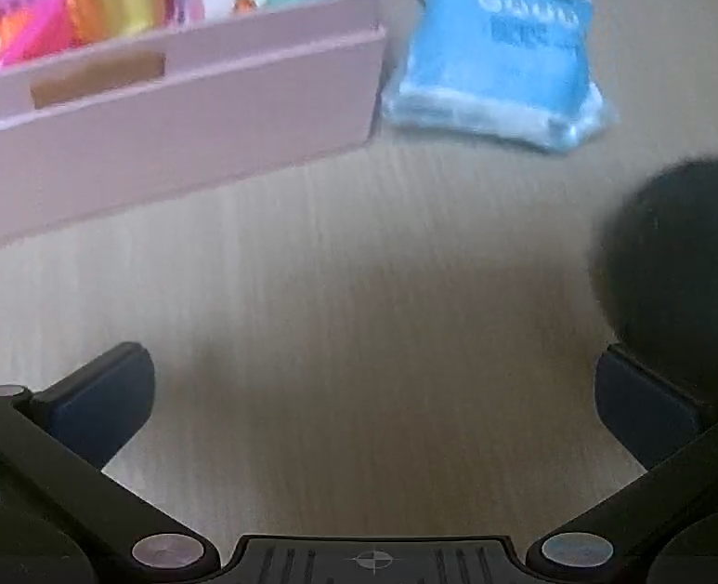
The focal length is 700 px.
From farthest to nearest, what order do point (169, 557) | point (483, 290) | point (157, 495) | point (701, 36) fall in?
point (701, 36) → point (483, 290) → point (157, 495) → point (169, 557)

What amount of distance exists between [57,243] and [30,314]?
0.088 ft

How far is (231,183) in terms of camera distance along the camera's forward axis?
0.761 feet

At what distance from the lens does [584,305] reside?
22.5 centimetres

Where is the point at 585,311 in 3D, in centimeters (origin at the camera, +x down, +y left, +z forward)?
(0.8, -7.5, 22.3)

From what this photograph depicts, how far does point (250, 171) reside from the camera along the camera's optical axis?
23.2cm

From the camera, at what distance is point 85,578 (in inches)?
2.35

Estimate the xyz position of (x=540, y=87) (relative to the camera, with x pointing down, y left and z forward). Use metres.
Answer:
(-0.069, -0.063, 0.227)

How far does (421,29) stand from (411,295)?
9.4 centimetres

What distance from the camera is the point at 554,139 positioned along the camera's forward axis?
0.24m

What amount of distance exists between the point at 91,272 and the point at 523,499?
5.80 inches

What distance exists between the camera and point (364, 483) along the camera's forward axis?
18.9cm

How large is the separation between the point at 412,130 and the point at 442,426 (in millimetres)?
113

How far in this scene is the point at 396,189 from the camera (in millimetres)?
240

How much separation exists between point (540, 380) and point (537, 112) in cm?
9.2

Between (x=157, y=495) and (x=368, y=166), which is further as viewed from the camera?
(x=368, y=166)

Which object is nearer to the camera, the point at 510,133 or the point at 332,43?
the point at 332,43

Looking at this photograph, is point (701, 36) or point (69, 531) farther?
point (701, 36)

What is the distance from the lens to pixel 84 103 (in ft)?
0.57

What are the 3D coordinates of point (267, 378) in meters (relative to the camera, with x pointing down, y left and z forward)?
(0.025, 0.026, 0.200)

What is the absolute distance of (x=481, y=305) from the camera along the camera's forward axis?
0.22 m

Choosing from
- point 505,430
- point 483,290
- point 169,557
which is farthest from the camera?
point 483,290

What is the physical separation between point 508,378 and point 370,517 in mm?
60
